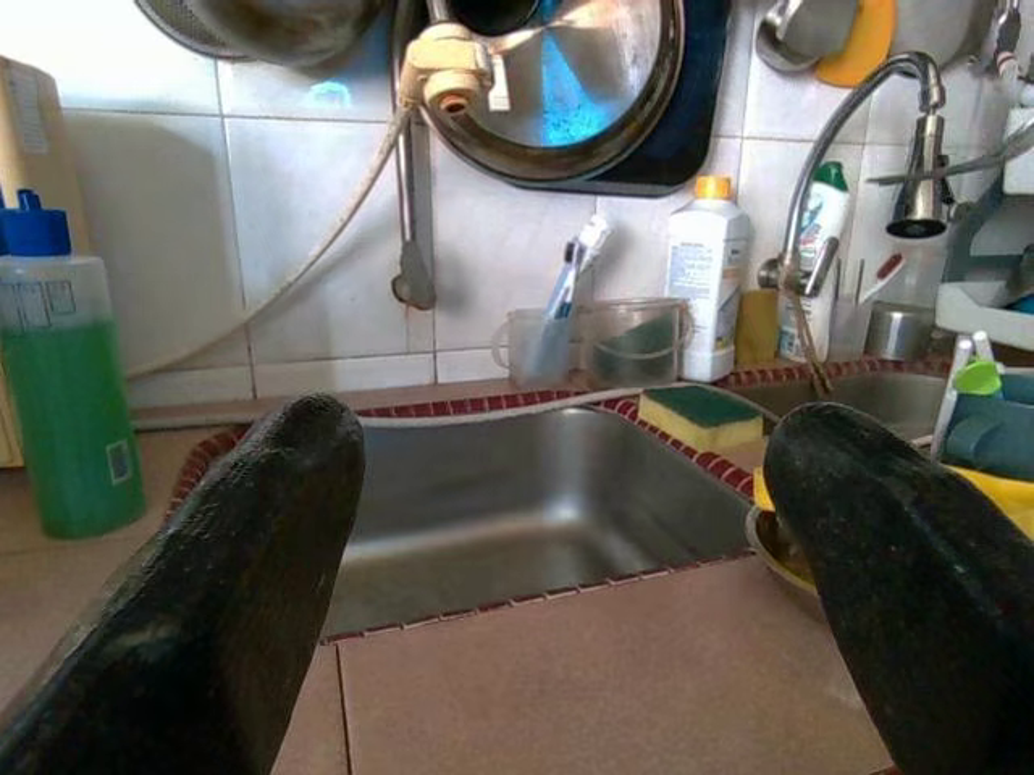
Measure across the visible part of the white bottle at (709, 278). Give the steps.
Physical size: about 7.8 cm
Endpoints: (668, 277), (740, 280)
Size in the image = sqrt((740 - 668)^2 + (280 - 277)^2) = 72 px
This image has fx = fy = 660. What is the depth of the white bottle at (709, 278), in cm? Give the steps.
Depth = focal length * physical size / size in the image = 660 * 7.8 / 72 = 71.5 cm
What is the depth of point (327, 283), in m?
0.66
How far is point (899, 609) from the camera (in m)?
0.07
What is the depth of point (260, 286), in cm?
63.8
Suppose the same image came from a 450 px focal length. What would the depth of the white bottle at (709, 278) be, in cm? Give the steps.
Depth = focal length * physical size / size in the image = 450 * 7.8 / 72 = 48.8 cm
